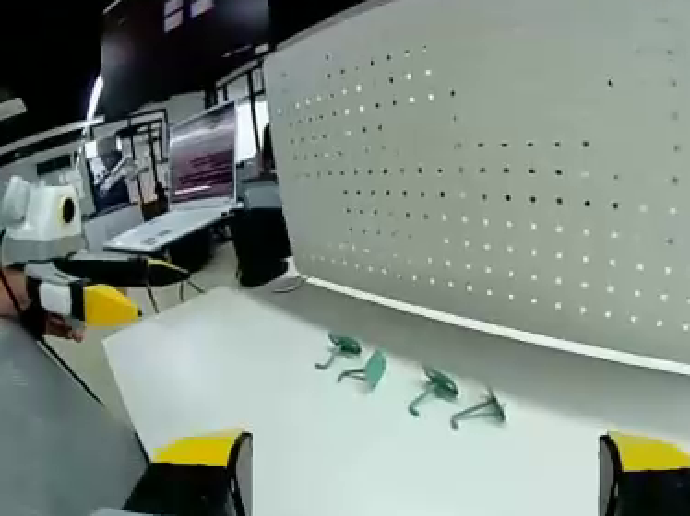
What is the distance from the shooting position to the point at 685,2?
0.510 ft

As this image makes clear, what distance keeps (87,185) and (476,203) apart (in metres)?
5.210

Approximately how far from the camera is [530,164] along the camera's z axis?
0.311 metres

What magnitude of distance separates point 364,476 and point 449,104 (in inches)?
13.32

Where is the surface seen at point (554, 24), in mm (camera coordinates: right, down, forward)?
(163, -196, 246)

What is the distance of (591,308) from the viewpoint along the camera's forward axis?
1.004 feet

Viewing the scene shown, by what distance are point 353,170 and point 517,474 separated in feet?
1.269

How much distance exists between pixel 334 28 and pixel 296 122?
0.511 feet

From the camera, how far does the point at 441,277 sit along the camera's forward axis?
434 mm

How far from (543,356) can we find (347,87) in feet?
1.240

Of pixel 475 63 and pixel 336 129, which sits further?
pixel 336 129

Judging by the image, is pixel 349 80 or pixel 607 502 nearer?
pixel 607 502

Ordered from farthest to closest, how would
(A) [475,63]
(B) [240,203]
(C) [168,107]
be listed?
(C) [168,107]
(B) [240,203]
(A) [475,63]

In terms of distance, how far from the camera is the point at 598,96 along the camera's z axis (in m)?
0.242

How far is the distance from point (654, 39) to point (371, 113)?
0.311 m

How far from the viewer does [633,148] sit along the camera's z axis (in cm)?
23.5

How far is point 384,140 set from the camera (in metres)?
0.430

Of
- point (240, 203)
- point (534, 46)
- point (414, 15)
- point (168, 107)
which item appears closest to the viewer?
point (534, 46)

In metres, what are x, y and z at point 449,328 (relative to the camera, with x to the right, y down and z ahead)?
(0.118, 0.082, 0.431)

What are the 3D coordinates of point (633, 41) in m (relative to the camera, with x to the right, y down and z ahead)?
(0.210, -0.170, 0.202)

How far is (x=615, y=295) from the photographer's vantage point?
28.4 cm

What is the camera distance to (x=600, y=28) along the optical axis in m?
0.218

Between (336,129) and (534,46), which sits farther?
(336,129)
